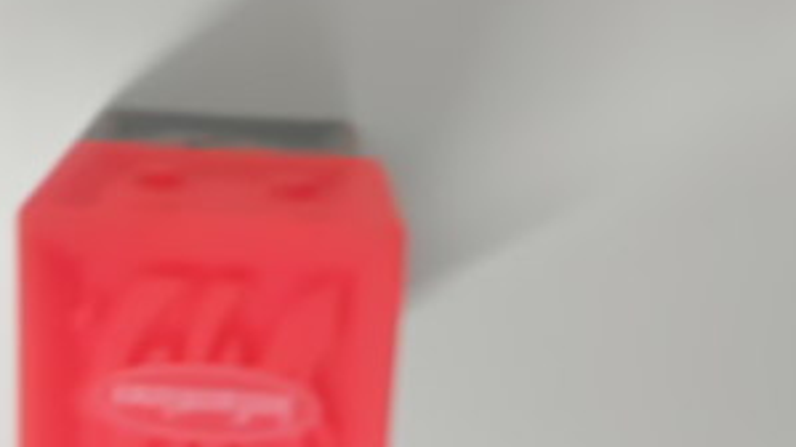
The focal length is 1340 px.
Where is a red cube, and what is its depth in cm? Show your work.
Pixel: (214, 262)
Opposite edges: (22, 332), (391, 349)
Apparent size = sqrt((391 - 22)^2 + (349 - 332)^2) = 369 px
True size: about 5.3 cm
Distance from the camera = focal length * true size / apparent size = 1340 * 5.3 / 369 = 19.2 cm
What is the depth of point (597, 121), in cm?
28.8
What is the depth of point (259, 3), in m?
0.281
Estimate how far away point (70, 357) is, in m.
0.193
